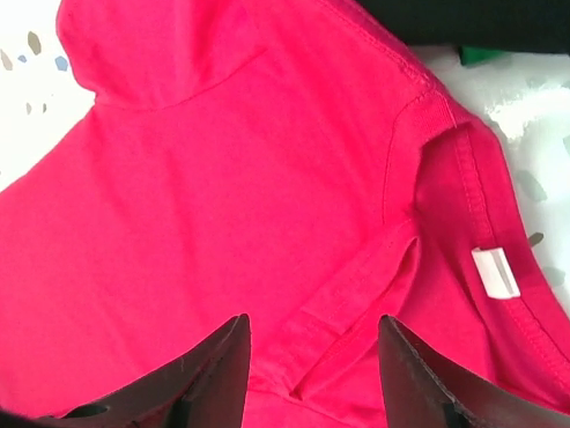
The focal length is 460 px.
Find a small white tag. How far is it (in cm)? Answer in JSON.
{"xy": [490, 262], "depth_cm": 22.5}
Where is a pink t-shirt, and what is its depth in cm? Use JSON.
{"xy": [269, 165], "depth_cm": 28.6}
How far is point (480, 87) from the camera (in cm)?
22.4
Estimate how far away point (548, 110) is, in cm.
21.5
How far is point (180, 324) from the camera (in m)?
0.36
